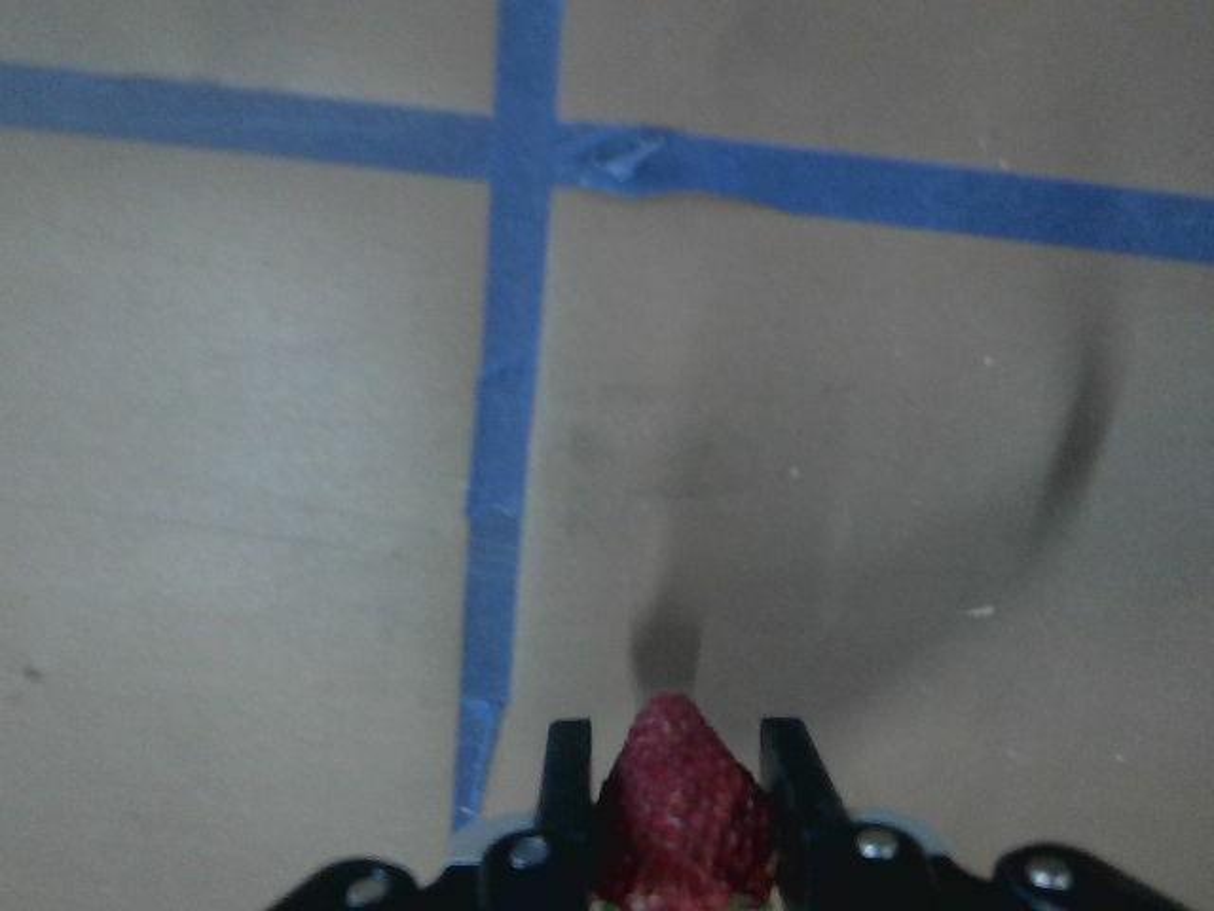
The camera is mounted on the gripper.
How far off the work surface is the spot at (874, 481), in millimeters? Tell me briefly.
The spot at (874, 481) is 0 millimeters above the work surface.
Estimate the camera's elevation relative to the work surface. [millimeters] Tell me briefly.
The lens's height over the work surface is 150 millimeters.
